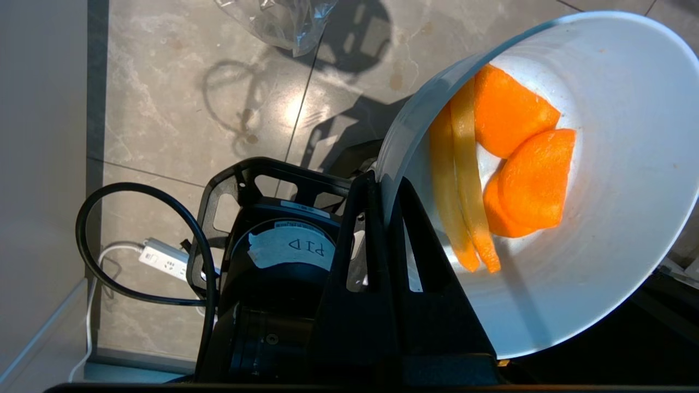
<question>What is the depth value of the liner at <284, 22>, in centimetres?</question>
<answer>66.0 centimetres</answer>
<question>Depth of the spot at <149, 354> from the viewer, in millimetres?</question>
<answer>1086 millimetres</answer>
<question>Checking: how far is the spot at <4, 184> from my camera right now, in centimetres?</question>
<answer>46.9 centimetres</answer>
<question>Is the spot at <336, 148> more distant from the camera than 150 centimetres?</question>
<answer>no</answer>
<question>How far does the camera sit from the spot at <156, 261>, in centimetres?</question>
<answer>87.1 centimetres</answer>
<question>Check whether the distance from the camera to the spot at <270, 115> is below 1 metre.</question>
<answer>yes</answer>
